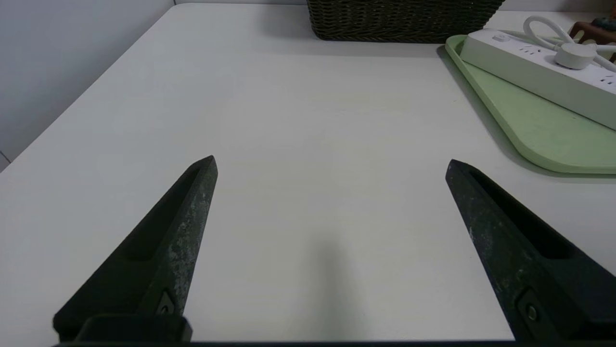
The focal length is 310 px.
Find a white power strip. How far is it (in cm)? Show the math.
Position in the image: (514, 59)
Endpoints: (536, 94), (555, 52)
Apparent size = sqrt((555 - 536)**2 + (94 - 52)**2) = 46 px
Actual size ~ 4.9 cm
Distance = focal length * actual size / apparent size = 310 * 4.9 / 46 = 33.0 cm
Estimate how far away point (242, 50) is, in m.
0.408
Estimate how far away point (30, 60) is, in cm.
29.7
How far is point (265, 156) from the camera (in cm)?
25.9
